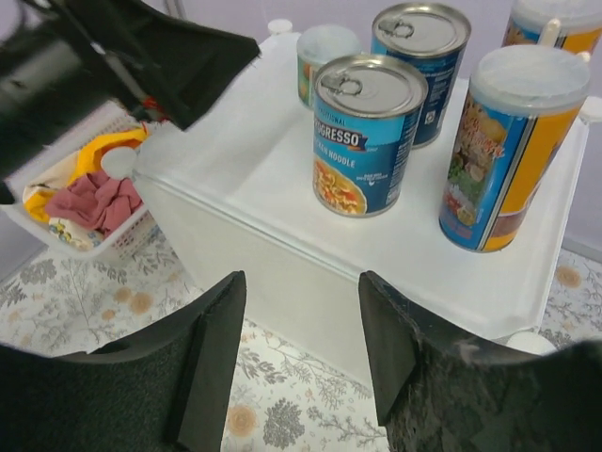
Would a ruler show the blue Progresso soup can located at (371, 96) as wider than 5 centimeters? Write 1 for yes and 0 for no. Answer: 1
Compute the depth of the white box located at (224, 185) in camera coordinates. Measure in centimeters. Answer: 36.0
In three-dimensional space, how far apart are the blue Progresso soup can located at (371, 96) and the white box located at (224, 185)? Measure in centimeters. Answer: 16.4
